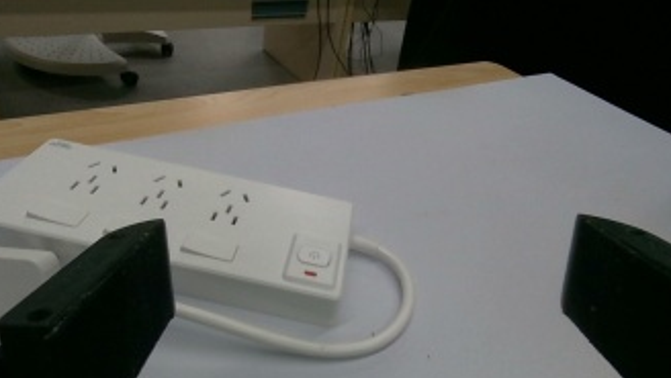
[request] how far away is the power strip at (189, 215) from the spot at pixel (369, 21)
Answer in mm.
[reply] I get 1610 mm.
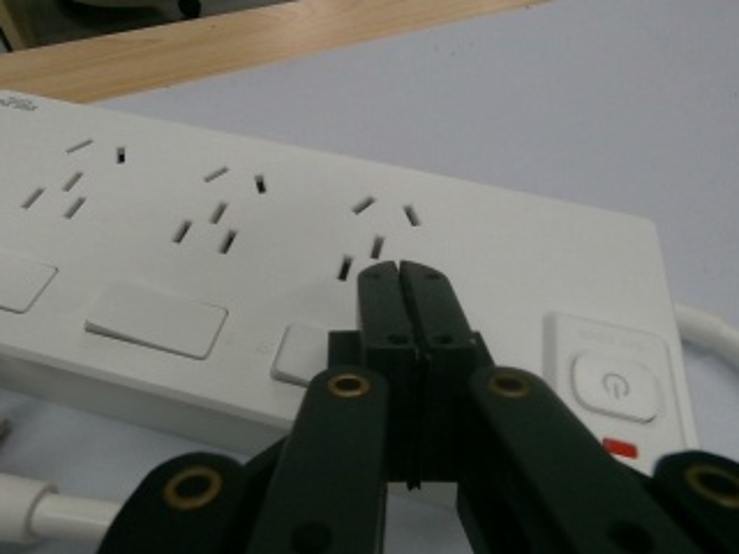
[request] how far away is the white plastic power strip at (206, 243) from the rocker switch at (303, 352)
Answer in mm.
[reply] I get 41 mm.
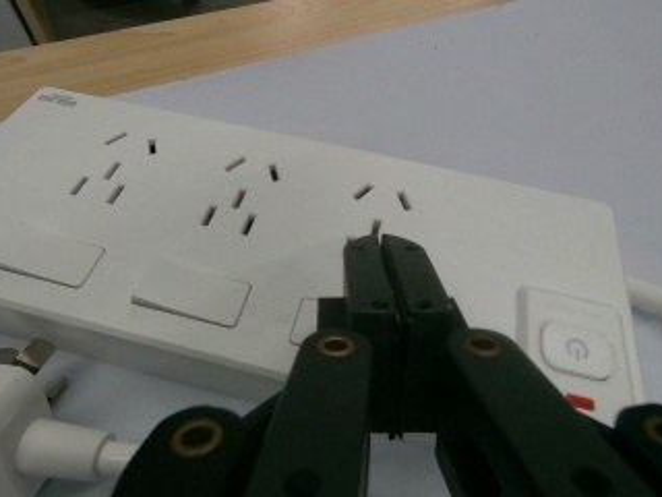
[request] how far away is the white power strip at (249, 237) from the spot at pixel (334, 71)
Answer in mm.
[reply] I get 132 mm.
